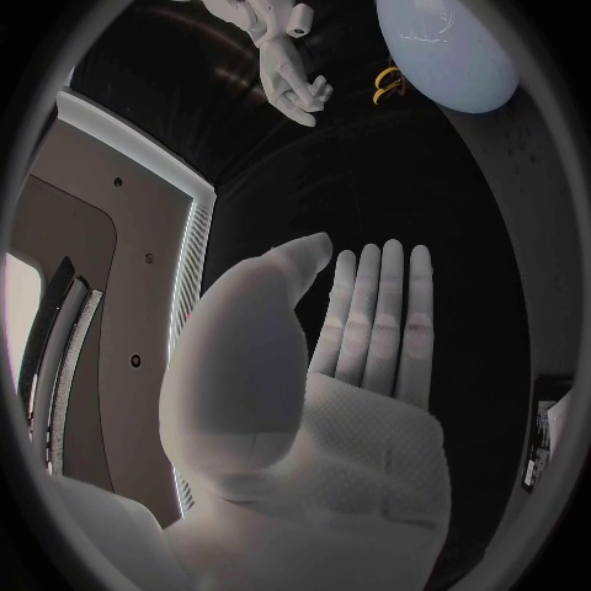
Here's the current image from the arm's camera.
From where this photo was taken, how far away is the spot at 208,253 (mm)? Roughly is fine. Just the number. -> 1433
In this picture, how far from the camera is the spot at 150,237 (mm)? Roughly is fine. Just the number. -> 1002
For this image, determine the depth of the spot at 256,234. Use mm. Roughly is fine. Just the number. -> 1015
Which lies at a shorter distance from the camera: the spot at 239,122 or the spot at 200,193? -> spot at 239,122
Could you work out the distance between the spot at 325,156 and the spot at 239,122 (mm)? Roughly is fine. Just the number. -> 806
